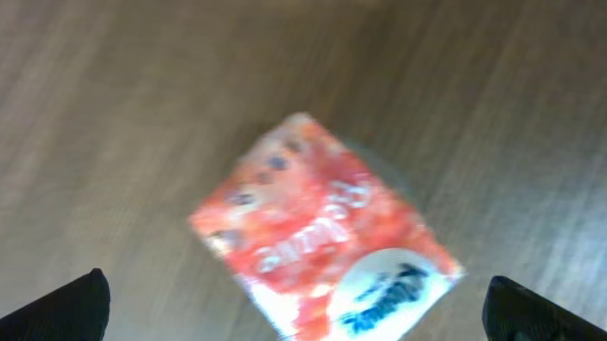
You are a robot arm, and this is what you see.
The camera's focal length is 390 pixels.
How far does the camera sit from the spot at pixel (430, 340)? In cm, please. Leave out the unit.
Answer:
14.3
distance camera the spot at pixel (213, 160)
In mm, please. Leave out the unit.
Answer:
153
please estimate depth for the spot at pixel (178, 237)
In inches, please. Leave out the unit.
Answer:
5.9
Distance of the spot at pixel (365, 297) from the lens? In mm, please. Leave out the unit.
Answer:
113
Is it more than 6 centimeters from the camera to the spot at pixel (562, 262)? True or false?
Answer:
True
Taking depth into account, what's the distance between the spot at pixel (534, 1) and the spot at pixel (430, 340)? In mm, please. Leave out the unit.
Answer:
138
